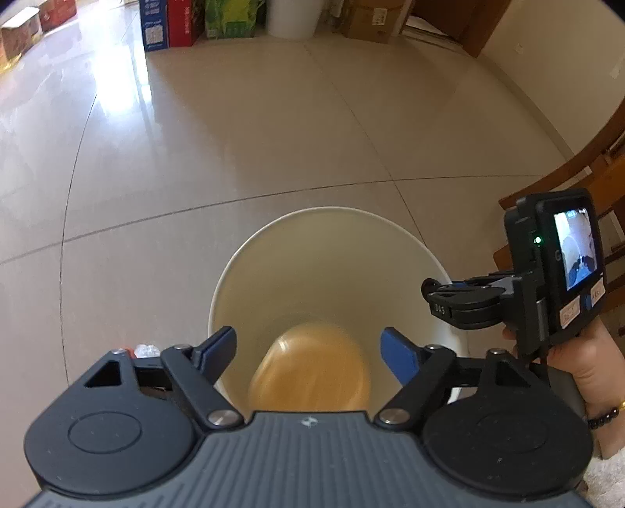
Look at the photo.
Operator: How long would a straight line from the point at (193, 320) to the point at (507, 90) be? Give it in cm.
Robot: 210.0 cm
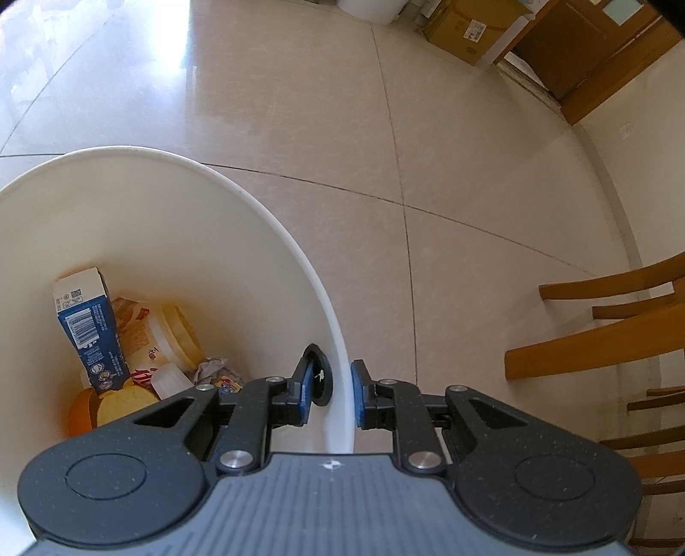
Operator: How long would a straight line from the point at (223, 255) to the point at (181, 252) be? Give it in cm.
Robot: 3.8 cm
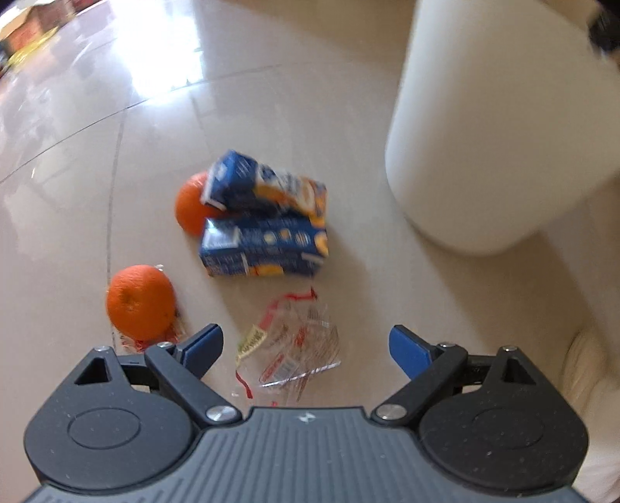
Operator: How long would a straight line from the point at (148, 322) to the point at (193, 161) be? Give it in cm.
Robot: 21.2 cm
